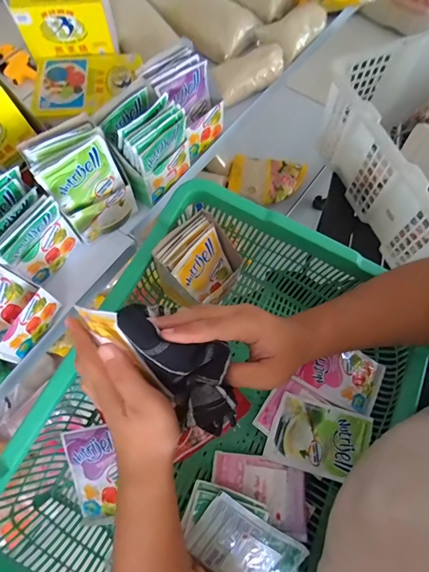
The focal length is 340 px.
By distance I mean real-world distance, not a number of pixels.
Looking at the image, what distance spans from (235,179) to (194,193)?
60.4 cm

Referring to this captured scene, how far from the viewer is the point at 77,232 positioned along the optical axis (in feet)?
1.38

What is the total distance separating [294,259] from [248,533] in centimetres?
31.7

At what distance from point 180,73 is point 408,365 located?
0.45 meters

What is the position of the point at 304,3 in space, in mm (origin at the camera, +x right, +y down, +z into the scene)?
(154, -482, 585)

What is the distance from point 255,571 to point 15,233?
421 millimetres

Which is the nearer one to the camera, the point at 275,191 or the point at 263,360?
the point at 263,360

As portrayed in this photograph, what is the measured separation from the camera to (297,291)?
496 millimetres

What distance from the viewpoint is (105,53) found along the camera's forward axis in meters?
0.47

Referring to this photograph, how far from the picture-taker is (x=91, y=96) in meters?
0.44

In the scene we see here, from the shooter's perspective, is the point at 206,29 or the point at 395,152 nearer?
the point at 395,152

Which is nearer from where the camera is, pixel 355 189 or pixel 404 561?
pixel 404 561

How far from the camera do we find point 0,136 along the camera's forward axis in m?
0.40

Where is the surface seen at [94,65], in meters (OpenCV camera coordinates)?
(-0.163, -0.298, 0.463)

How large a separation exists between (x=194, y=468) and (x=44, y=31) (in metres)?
0.58

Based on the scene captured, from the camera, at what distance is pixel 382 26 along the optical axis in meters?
1.37

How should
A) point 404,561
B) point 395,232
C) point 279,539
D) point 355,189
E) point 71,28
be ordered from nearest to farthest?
point 404,561, point 279,539, point 71,28, point 395,232, point 355,189

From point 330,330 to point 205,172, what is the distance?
71.9cm

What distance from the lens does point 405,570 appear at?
0.726 feet

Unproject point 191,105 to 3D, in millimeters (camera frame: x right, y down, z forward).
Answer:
(-31, -244, 463)

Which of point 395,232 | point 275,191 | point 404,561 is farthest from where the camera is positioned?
point 275,191

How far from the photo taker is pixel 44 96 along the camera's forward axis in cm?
44.0

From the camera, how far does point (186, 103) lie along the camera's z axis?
45.3cm
